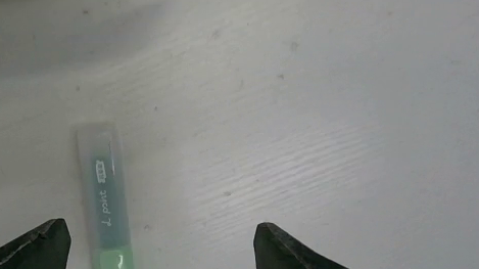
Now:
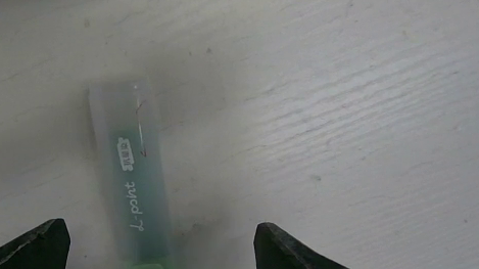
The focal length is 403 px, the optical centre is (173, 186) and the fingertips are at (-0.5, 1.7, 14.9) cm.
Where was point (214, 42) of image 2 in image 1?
[159, 103]
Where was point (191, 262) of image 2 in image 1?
[143, 254]
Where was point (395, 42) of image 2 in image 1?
[270, 107]
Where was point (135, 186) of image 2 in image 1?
[106, 194]
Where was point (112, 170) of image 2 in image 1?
[91, 183]
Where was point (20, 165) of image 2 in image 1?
[24, 181]
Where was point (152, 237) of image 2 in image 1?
[117, 231]
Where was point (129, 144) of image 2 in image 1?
[103, 165]
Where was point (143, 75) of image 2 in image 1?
[113, 122]
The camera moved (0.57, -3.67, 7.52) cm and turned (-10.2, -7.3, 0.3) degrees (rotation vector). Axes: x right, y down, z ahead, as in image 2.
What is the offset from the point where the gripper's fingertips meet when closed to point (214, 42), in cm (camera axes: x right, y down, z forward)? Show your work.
In image 1: (159, 103)
Lens distortion: small
Corrected for the turn = (159, 103) rotated by (10.2, 7.3, -0.3) degrees = (211, 24)
Parallax in y = 24 - 42 = -18 px
Pixels from centre = 24 - 186 = -162 px
Depth = (focal length * move down - pixels from centre * move ahead) / parallax = (403 * (-3.67) - (-162) * 7.52) / (-18) = (-1479.01 - (-1218.24)) / (-18) = -260.77 / (-18) = 14.5 cm
Right of the camera = (x - centre x) * depth / focal length = (214 - 173) * 14.5 / 403 = 1.5 cm
Down from the camera = (y - centre y) * depth / focal length = (42 - 186) * 14.5 / 403 = -5.2 cm
Offset = (right, down, depth) - fingertips = (1.5, -5.2, 14.5) - (-0.5, 1.7, 14.9) = (2.0, -6.9, -0.4) cm
Would the fingertips close on that exact spot? no
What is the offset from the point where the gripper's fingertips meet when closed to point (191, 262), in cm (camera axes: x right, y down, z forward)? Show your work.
In image 1: (143, 254)
Lens distortion: small
Corrected for the turn = (143, 254) rotated by (10.2, 7.3, -0.3) degrees = (195, 182)
Parallax in y = 182 - 262 = -80 px
Pixels from centre = 182 - 186 = -4 px
Depth = (focal length * move down - pixels from centre * move ahead) / parallax = (403 * (-3.67) - (-4) * 7.52) / (-80) = (-1479.01 - (-30.08)) / (-80) = -1448.93 / (-80) = 18.1 cm
Right of the camera = (x - centre x) * depth / focal length = (191 - 173) * 18.1 / 403 = 0.8 cm
Down from the camera = (y - centre y) * depth / focal length = (262 - 186) * 18.1 / 403 = 3.4 cm
Offset = (right, down, depth) - fingertips = (0.8, 3.4, 18.1) - (-0.5, 1.7, 14.9) = (1.3, 1.7, 3.2) cm
Would the fingertips close on that exact spot? no
